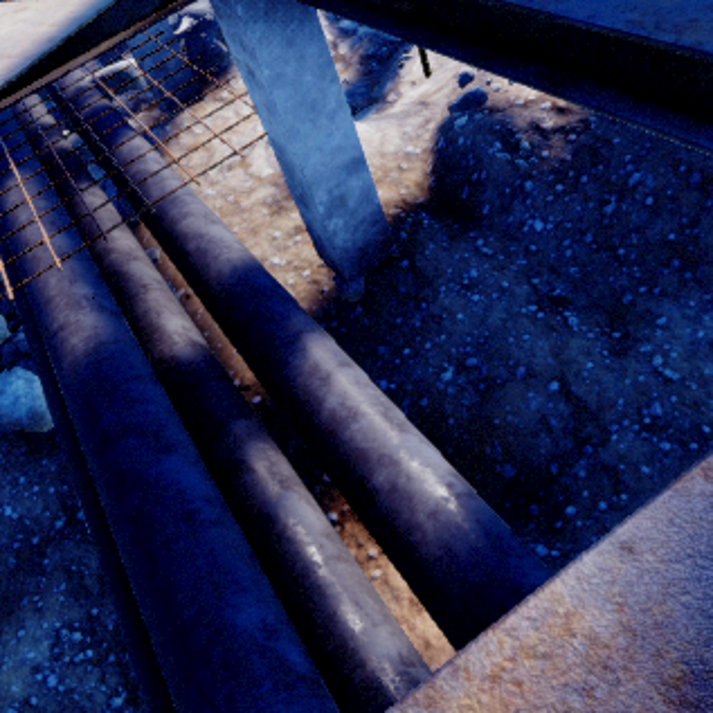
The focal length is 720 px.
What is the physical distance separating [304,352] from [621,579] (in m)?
4.30

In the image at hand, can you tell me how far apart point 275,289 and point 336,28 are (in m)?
7.31

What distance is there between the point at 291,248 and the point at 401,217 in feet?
4.09

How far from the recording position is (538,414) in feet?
19.6

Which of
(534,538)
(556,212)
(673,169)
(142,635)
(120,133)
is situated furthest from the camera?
(120,133)

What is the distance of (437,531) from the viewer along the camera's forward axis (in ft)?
14.6

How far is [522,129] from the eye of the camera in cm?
699

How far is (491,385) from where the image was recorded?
20.7ft

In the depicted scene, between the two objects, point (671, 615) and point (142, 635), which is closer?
point (671, 615)

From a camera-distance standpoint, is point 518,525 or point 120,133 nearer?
point 518,525

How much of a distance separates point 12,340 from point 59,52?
5.54 metres

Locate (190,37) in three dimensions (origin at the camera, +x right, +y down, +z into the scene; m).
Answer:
(-2.61, -5.03, 10.41)

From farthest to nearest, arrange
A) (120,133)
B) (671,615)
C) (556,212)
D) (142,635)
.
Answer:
(120,133) → (556,212) → (142,635) → (671,615)

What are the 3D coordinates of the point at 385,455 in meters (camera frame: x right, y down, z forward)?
(0.15, 0.59, 4.84)

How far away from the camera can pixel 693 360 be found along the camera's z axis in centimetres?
561

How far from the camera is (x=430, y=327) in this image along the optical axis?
266 inches

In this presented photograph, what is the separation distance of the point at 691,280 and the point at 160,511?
14.1ft

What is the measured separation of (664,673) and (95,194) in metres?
8.16

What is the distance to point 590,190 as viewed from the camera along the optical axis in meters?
6.51

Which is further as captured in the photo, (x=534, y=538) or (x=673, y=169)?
(x=673, y=169)

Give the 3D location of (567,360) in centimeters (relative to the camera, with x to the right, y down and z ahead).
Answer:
(161, -3, 602)

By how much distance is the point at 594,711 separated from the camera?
1.27 m

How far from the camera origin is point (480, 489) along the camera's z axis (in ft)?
19.8
